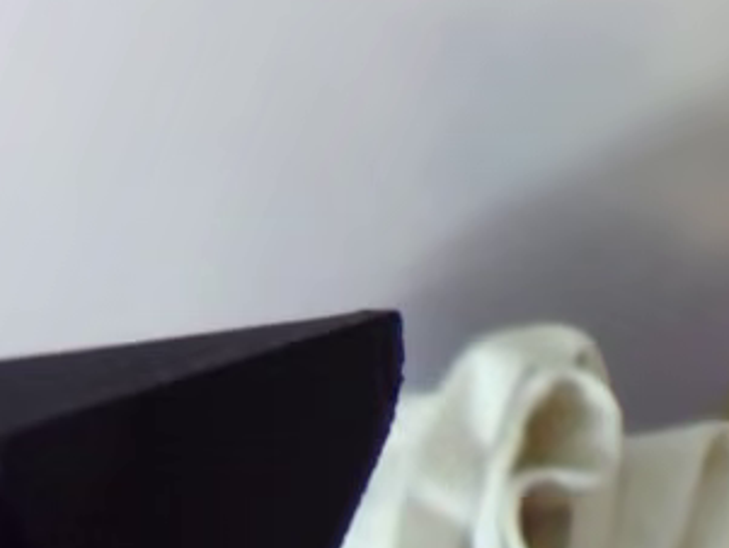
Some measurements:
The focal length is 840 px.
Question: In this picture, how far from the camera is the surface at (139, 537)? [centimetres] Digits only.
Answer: 6.8

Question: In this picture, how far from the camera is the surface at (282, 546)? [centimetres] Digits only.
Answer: 8.6

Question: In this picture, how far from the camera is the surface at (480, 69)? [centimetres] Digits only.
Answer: 41.5

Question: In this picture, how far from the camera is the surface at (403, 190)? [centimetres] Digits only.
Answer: 43.5

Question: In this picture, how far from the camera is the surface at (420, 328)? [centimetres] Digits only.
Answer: 47.0

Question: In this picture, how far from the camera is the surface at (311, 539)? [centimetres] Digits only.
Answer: 9.1

